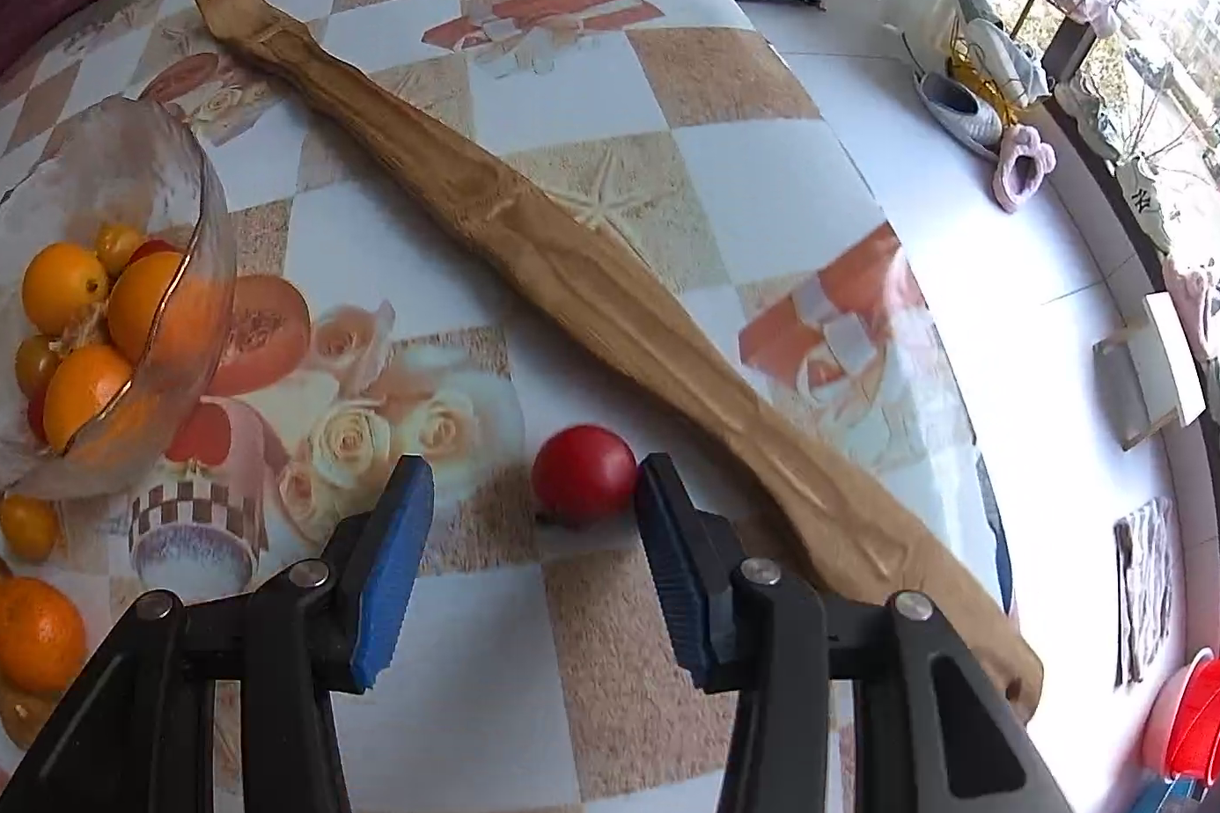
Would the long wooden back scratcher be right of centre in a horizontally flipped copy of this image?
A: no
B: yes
A
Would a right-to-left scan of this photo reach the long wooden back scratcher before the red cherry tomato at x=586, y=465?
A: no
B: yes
B
